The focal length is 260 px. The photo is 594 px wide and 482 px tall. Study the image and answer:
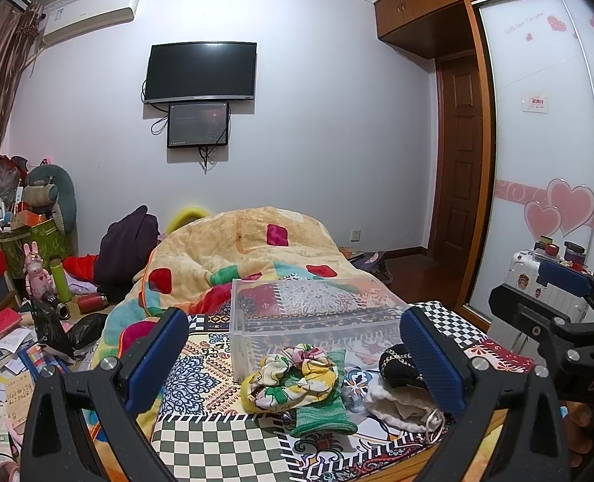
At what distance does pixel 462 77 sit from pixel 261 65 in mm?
1677

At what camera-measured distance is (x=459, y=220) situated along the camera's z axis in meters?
1.852

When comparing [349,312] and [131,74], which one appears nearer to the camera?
[349,312]

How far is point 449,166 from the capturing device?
1.885m

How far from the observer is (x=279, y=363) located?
22.9 centimetres

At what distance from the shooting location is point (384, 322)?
295 mm

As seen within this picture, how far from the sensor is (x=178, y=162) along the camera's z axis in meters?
1.444

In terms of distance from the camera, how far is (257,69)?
1.409 metres

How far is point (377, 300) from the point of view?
42.5 cm

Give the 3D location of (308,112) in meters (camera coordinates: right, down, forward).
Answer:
(0.080, -0.893, 1.615)

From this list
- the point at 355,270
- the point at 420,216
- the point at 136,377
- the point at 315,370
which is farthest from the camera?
the point at 420,216

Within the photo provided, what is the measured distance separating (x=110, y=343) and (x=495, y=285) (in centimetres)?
163.8

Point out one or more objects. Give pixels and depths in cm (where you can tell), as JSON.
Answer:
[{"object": "white cloth", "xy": [399, 406], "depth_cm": 20.3}, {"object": "orange quilt", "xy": [252, 247], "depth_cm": 87.2}, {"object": "green knitted cloth", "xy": [322, 419], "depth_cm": 18.1}, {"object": "clear plastic bin", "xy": [315, 313]}, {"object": "floral scrunchie", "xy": [290, 377], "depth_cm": 23.0}]

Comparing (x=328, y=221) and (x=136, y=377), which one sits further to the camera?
(x=328, y=221)

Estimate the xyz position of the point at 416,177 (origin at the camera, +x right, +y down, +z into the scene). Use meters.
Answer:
(1.090, -0.574, 2.093)

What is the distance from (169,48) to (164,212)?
3.616 feet

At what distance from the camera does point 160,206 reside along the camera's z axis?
1.487 m

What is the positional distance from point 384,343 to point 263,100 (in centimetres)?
163.2
